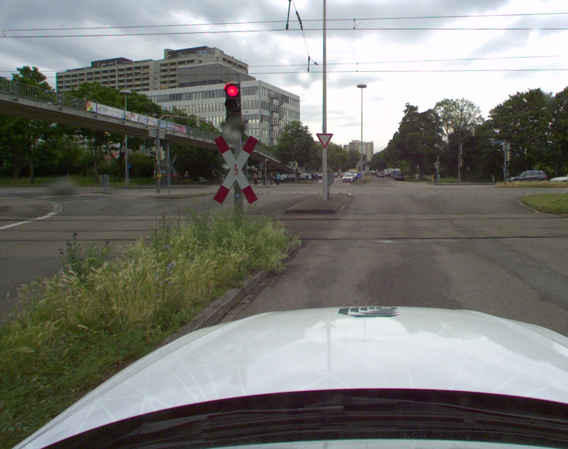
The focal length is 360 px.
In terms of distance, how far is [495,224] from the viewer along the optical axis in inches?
368

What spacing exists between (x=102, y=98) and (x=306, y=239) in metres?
55.0

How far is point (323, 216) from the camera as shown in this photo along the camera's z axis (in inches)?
491

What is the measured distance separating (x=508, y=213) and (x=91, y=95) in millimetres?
53259

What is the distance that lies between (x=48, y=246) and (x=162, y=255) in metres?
5.59

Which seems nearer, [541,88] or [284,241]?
[284,241]

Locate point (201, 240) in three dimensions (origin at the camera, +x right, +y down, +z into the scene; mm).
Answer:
(-1128, 199, 5776)

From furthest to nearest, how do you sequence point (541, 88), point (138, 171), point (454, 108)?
point (138, 171)
point (454, 108)
point (541, 88)

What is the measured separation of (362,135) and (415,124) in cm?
1720

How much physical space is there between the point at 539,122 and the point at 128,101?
60347 mm

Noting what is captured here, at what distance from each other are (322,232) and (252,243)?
9.95 feet

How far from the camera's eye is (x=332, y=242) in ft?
25.9

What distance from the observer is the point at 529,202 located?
13492 mm

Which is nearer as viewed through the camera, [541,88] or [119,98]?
[541,88]

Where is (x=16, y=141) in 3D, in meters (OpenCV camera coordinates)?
(-35.35, -11.69, 57.13)

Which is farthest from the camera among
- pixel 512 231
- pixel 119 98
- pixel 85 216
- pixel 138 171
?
pixel 138 171

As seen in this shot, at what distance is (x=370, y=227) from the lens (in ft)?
32.2

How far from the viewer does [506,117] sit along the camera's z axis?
4527cm

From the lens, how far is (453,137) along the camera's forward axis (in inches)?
2203

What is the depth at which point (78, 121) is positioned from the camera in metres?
29.9

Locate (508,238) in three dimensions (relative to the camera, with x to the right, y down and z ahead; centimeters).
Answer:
(501, 37, 728)

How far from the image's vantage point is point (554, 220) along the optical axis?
956 cm

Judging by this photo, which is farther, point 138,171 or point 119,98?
point 138,171
